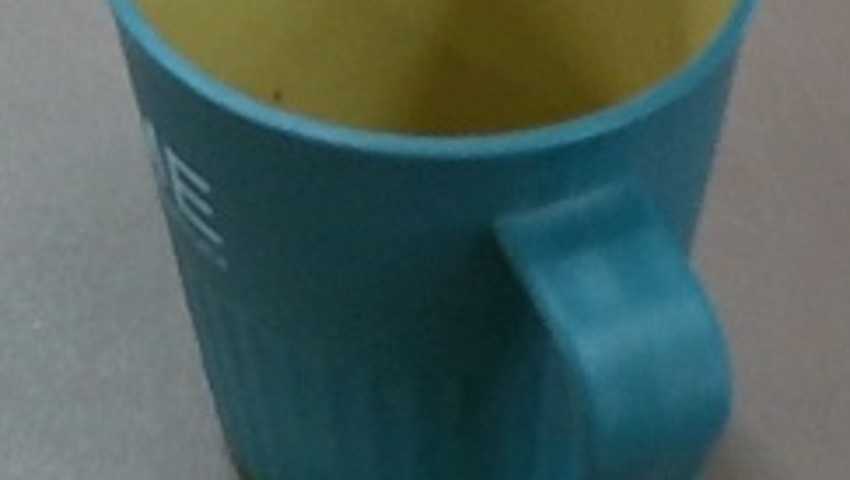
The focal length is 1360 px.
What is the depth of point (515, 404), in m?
0.177
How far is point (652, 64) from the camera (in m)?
0.197
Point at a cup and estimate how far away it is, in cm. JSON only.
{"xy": [428, 162], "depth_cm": 14.0}
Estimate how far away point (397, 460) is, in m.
0.186
